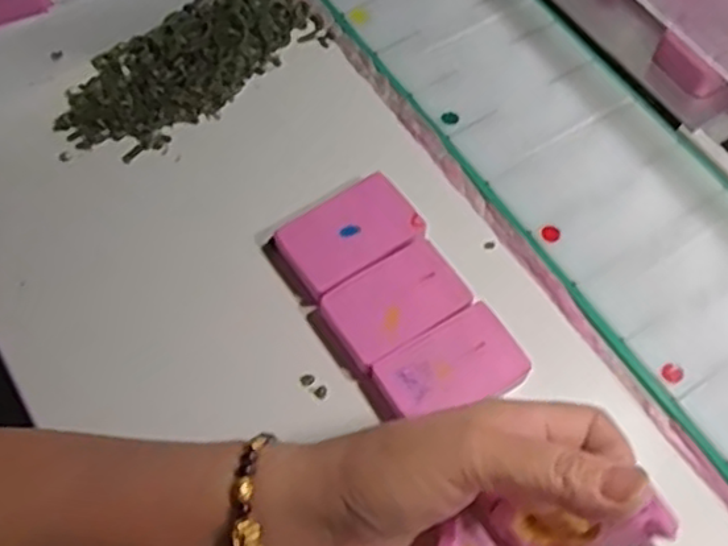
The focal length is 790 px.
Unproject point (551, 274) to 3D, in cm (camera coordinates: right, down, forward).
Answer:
(10.1, 0.1, 42.3)

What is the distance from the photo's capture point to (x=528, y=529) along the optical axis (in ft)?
0.990

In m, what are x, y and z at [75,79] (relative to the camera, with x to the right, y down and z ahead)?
(-0.178, -0.119, 0.495)

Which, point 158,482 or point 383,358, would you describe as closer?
point 158,482

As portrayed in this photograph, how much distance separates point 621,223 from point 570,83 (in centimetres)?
10.1

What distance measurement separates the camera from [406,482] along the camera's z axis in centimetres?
26.5

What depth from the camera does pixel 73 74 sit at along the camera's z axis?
1.613 feet

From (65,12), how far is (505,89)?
26.0cm

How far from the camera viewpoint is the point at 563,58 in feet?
1.608

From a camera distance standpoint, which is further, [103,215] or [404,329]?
[103,215]

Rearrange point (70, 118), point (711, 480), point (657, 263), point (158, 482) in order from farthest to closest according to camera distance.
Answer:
point (70, 118) > point (657, 263) > point (711, 480) > point (158, 482)

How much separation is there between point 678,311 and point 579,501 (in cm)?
19.6

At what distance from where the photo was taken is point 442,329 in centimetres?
39.3

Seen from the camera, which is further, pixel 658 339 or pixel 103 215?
pixel 103 215

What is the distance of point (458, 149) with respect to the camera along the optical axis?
1.510 feet

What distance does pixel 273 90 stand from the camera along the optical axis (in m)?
0.489

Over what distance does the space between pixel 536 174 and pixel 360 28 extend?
0.151m

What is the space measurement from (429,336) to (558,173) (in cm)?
13.3

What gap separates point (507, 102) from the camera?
0.470 m

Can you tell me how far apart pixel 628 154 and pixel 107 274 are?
0.317 metres

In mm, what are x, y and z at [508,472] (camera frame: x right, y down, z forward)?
(47, 65, 257)

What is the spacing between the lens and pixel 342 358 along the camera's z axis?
0.403m

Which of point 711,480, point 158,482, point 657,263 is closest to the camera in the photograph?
point 158,482
